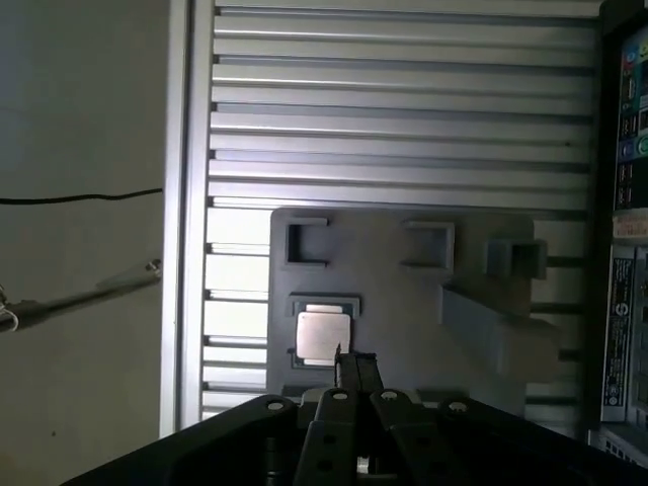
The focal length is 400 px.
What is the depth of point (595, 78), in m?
0.319
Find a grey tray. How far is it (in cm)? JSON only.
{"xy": [405, 253], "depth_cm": 32.9}
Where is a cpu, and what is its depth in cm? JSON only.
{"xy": [324, 336], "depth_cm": 31.8}
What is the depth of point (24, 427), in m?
1.200
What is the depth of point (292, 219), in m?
0.293
